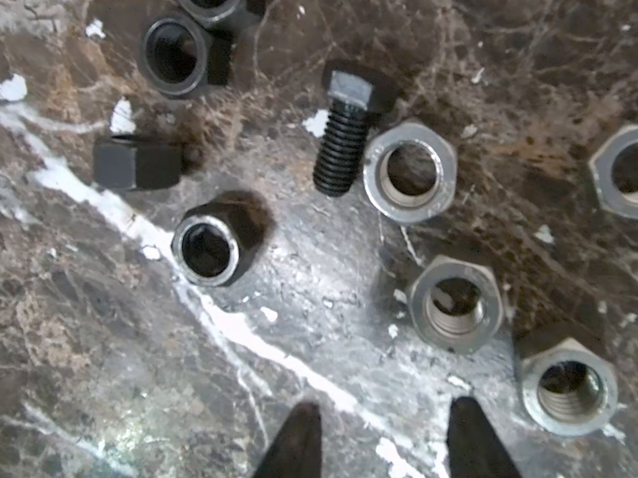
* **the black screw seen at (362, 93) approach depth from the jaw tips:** 4 centimeters
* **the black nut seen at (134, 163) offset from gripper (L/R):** left: 7 centimeters
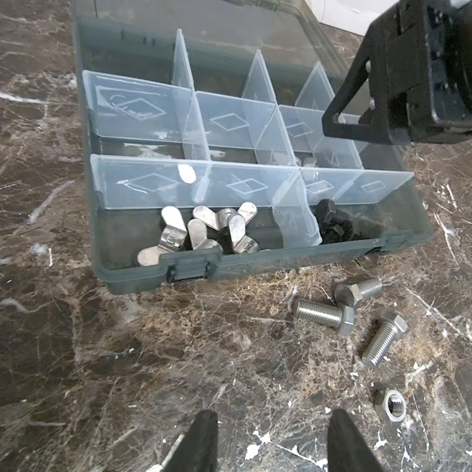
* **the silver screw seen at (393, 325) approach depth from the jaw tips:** 15 centimeters
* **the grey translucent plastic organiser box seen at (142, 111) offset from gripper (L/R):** left: 10 centimeters
